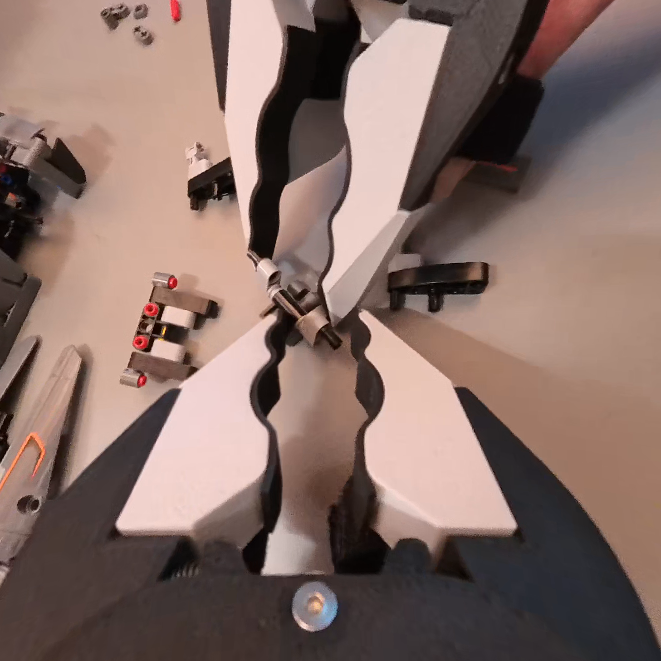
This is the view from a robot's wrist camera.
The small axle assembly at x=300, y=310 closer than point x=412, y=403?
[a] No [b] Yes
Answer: a
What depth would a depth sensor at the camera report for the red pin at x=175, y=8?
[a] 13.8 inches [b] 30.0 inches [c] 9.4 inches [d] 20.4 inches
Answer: c
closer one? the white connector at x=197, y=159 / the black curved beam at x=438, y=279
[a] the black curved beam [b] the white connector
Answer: a
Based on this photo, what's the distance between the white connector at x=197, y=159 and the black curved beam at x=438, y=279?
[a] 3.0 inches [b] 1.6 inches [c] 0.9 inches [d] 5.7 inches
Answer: d
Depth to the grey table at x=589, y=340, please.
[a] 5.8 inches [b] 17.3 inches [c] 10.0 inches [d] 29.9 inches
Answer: a
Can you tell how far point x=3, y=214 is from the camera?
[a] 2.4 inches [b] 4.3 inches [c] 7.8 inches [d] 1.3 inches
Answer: c
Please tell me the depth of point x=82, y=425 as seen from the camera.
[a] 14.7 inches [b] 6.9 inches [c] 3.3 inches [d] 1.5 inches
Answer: b
